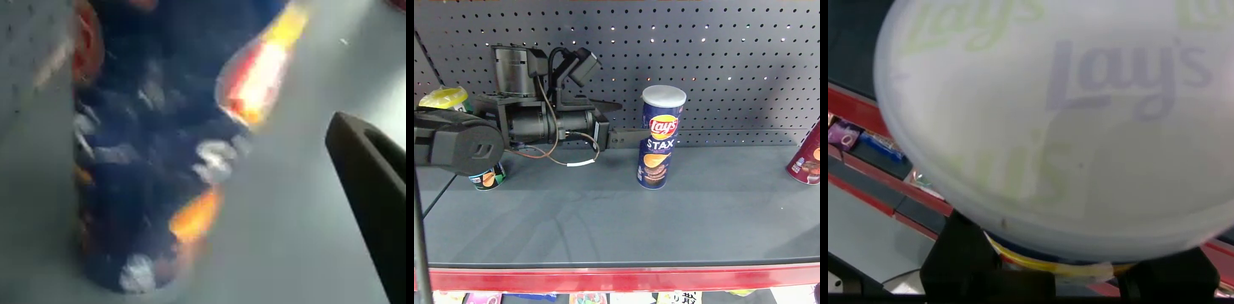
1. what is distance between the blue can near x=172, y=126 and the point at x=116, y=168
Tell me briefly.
Close to 3cm.
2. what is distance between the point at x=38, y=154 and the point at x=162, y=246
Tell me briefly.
Close to 13cm.
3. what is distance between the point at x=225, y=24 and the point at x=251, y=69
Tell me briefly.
Close to 2cm.
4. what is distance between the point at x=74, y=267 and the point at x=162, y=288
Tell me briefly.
Close to 5cm.
